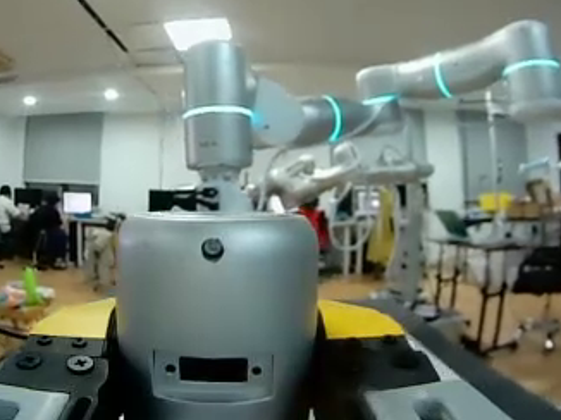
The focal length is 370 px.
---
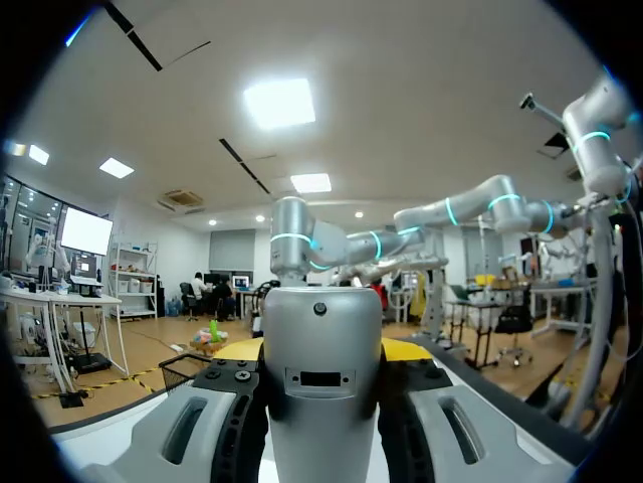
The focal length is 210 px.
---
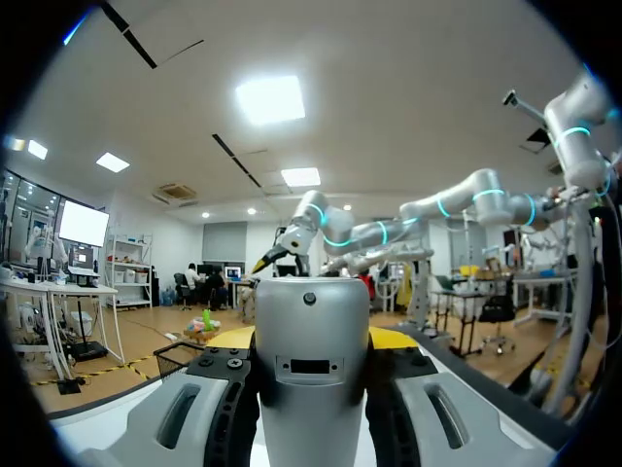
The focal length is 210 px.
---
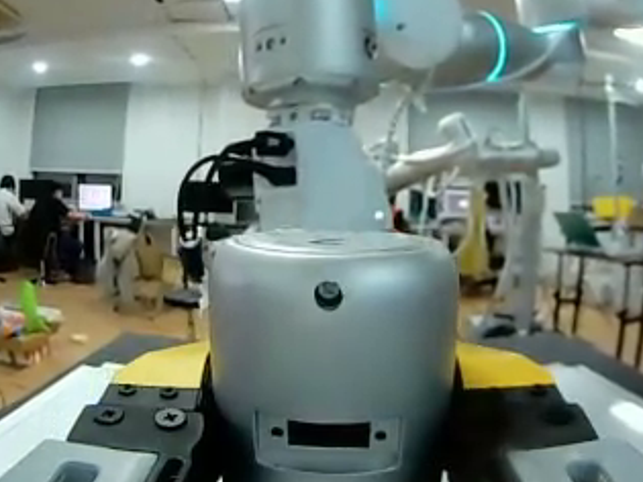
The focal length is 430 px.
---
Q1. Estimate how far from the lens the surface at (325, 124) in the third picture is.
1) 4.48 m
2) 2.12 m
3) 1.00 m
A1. 2

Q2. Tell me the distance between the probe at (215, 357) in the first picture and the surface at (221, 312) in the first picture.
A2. 0.01 m

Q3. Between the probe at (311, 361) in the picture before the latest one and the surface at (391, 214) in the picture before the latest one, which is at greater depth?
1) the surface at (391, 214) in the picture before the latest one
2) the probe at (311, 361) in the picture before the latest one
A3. 1

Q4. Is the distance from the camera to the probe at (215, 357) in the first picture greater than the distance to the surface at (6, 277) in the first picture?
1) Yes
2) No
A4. 2

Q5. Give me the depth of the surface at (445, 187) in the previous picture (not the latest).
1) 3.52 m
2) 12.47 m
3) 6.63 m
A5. 1

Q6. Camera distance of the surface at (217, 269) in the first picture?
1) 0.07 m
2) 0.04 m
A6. 1

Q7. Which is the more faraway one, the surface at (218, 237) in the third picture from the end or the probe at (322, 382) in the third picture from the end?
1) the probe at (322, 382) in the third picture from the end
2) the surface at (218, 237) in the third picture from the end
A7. 2

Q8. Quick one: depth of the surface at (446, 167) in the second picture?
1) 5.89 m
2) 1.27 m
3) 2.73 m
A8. 3

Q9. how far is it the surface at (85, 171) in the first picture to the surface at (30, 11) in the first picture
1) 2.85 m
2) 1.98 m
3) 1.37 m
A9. 1

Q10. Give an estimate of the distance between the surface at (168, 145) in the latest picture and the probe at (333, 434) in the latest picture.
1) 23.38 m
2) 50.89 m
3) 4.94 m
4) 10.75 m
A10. 3

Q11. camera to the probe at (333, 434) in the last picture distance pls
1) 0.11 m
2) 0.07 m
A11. 2

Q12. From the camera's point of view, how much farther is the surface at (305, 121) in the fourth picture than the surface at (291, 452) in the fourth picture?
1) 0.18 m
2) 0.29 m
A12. 1

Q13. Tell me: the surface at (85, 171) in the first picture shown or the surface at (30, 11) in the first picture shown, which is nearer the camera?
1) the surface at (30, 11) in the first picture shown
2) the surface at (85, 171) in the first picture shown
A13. 1

